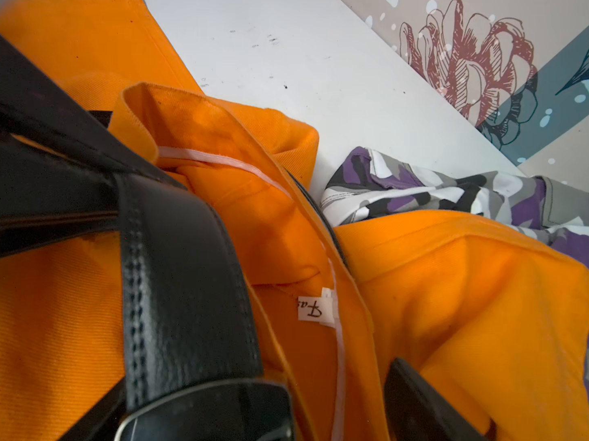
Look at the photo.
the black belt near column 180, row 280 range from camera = 69 millimetres.
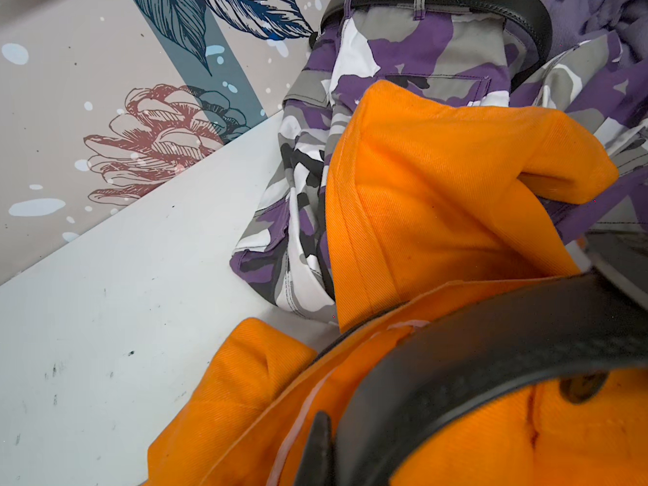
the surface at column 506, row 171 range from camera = 209 millimetres.
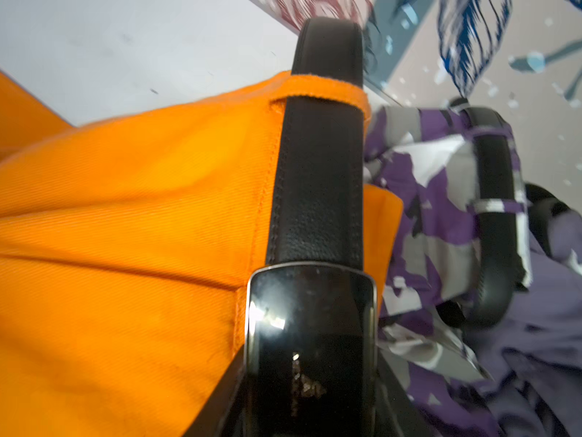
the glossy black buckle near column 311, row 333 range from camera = 73 millimetres.
